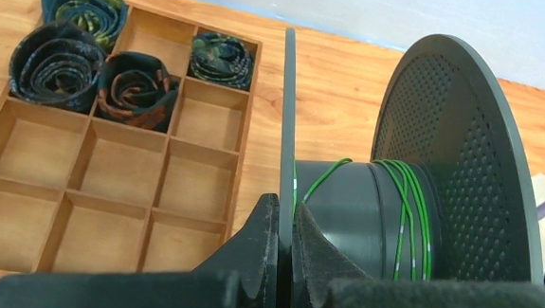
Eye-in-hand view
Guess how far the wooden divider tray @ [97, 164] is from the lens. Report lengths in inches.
18.6 in
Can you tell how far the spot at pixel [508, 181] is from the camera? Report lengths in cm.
11.5 cm
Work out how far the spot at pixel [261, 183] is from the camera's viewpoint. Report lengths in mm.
524 mm
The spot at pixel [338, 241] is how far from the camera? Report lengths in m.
0.159 m
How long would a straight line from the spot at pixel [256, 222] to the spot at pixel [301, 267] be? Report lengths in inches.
1.3 in
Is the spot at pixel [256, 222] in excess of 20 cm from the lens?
nope
